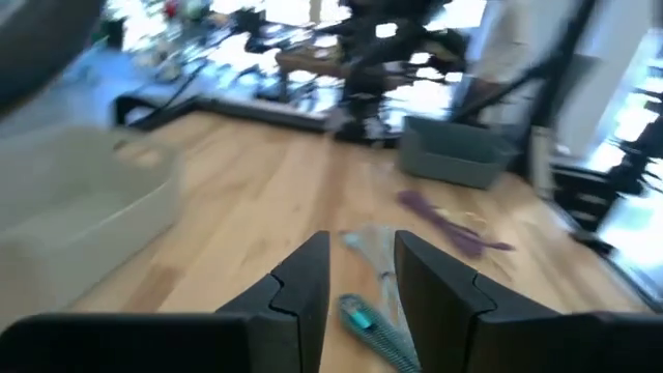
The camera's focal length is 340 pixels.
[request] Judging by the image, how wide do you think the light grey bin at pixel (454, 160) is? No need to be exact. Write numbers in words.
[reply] Nineteen centimetres
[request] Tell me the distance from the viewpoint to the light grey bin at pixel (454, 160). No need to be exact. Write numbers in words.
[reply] Fifty-nine centimetres
